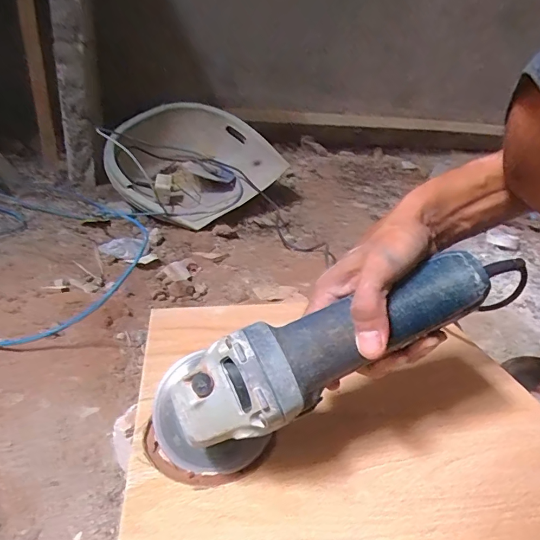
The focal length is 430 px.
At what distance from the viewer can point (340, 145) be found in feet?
6.47

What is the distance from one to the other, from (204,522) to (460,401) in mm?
274

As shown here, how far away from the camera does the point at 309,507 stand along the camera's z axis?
31.2 cm

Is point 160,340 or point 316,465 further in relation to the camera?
point 160,340

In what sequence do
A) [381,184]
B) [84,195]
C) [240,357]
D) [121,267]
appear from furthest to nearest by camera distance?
[381,184] > [84,195] > [121,267] > [240,357]

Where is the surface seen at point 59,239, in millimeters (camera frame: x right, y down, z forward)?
(-440, -63, 899)

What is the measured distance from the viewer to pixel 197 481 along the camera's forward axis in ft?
1.08

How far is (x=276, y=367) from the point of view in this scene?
0.28 meters

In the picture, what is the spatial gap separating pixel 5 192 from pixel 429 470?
3.670 feet

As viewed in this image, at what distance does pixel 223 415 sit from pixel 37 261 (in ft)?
2.15

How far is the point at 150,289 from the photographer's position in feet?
2.64

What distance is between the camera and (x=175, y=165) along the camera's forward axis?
1.28 metres

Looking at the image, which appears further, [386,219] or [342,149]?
[342,149]

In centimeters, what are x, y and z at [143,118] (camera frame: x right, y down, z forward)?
(-36.0, -43.1, 122.1)

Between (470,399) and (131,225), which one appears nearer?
(470,399)

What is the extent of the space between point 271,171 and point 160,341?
32.54 inches

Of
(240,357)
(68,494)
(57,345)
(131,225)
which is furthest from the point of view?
(131,225)

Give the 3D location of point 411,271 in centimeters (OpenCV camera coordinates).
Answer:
(10.6, 0.1, 32.2)

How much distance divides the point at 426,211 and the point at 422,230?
0.02m

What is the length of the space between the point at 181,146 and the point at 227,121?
18.8cm

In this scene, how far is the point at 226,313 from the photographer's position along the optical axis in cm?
57.4

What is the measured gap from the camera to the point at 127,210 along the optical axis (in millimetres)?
1049

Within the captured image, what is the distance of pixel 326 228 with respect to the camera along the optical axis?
1138 mm
